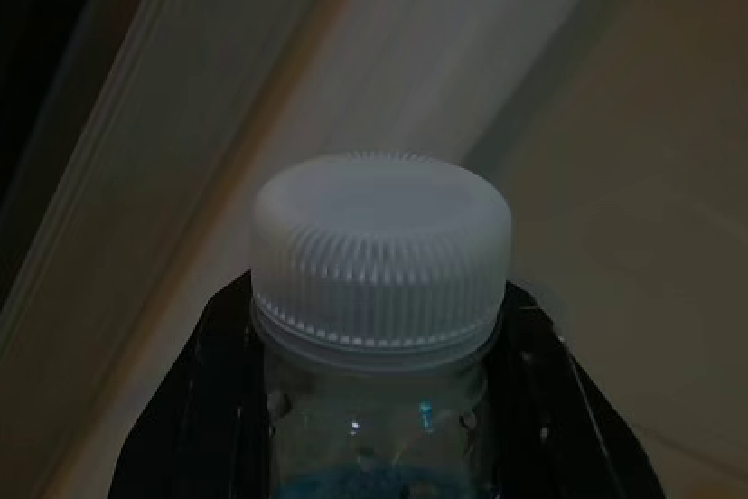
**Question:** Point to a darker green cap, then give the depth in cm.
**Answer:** The camera can't see the darker green cap from here.

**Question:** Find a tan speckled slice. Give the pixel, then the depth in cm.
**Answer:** I can't see the tan speckled slice here.

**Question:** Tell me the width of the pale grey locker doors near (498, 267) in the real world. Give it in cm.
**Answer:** No pale grey locker doors in view, so I can't say.

